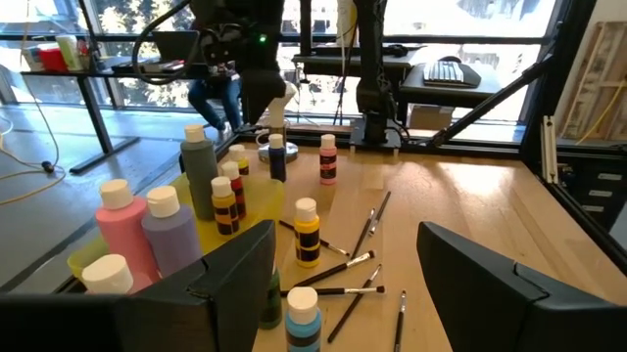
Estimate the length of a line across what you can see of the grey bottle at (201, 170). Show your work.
Actual span ≈ 16.2 cm
Endpoints: (192, 125), (212, 219)
Apparent span = √((212 - 192)² + (219 - 125)²) = 96 px
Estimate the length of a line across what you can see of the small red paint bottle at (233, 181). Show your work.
Actual span ≈ 10.0 cm
Endpoints: (228, 161), (243, 217)
Apparent span = √((243 - 228)² + (217 - 161)²) = 58 px
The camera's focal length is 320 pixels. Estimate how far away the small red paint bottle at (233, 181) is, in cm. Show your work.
Depth = focal length × actual span / apparent span = 320 × 10.0 / 58 = 55.2 cm
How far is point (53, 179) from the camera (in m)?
2.395
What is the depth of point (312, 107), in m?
3.436
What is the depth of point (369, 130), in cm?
79.0
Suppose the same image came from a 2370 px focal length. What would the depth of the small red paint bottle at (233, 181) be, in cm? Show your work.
Depth = focal length × actual span / apparent span = 2370 × 10.0 / 58 = 408.6 cm
